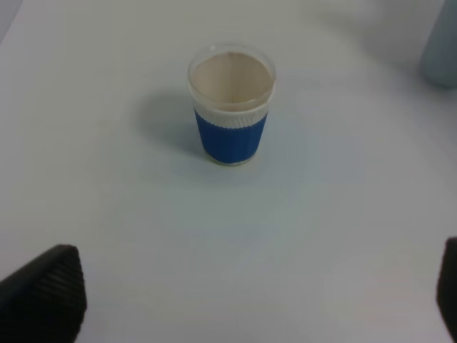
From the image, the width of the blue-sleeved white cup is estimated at 6.2cm.
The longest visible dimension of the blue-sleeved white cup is 11.2cm.
